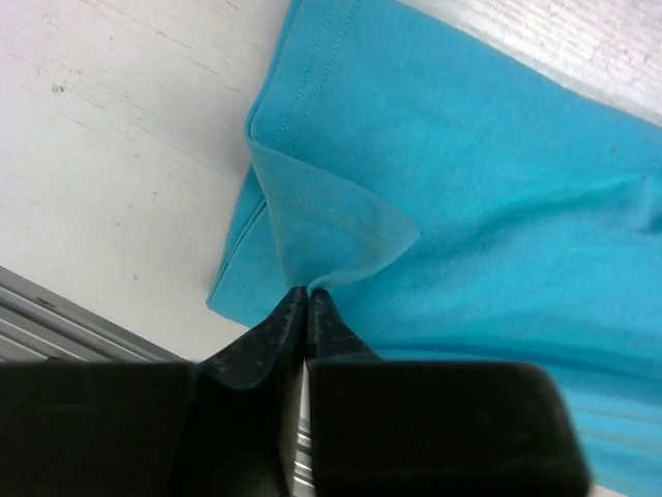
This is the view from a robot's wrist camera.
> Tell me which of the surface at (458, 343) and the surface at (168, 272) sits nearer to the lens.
The surface at (458, 343)
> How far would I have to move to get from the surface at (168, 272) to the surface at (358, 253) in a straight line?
0.116m
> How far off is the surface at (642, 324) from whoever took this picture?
0.179m
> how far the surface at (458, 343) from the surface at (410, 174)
0.090m
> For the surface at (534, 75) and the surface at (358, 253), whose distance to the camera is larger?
The surface at (358, 253)
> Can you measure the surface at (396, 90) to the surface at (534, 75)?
0.049m
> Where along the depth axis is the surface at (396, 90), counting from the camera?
0.156m
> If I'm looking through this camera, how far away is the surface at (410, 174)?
0.169m
